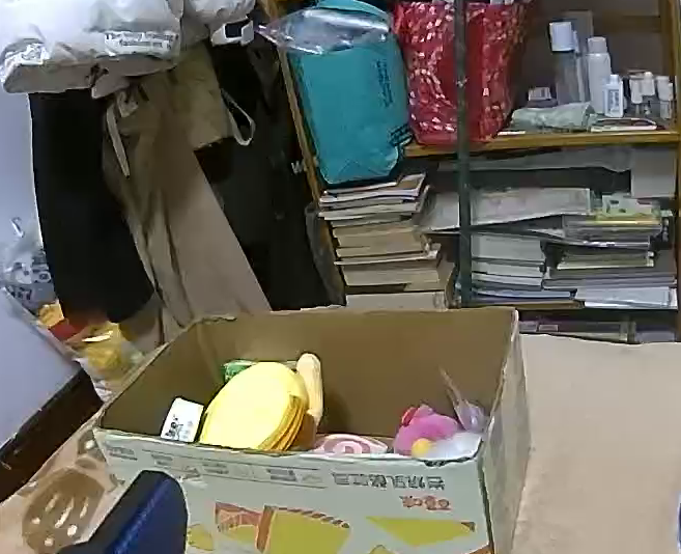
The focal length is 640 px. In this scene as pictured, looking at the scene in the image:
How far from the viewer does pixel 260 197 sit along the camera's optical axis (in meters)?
1.304

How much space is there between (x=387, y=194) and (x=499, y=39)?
341 mm

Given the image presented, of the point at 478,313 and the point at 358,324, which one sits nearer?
the point at 478,313

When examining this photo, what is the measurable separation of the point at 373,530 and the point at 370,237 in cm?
91.2

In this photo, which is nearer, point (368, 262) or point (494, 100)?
point (494, 100)

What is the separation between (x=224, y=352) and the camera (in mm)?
487

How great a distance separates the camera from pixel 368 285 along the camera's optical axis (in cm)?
126.4

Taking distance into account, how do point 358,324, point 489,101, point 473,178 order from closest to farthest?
point 358,324 < point 489,101 < point 473,178

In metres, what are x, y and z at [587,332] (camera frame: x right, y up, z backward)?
(0.470, -0.106, -1.156)

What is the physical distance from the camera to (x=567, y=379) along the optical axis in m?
0.488

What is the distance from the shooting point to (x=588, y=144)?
3.263ft

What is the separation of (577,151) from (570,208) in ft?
0.338

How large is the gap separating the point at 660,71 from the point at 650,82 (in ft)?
0.453

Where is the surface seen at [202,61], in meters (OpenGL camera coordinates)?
(-0.270, 0.406, -1.152)

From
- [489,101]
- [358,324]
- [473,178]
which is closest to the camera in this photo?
[358,324]

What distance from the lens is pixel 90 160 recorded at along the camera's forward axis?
1.075 metres

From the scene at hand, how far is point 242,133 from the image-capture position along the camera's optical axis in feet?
4.116

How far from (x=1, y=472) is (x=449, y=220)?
107.8 centimetres

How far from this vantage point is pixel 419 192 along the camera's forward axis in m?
1.141

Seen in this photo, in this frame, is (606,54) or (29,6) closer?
(29,6)

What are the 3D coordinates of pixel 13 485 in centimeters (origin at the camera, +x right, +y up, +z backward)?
(-73.1, -43.9, -122.0)

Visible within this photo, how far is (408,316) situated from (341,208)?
2.570ft

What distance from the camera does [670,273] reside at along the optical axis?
107.1 cm
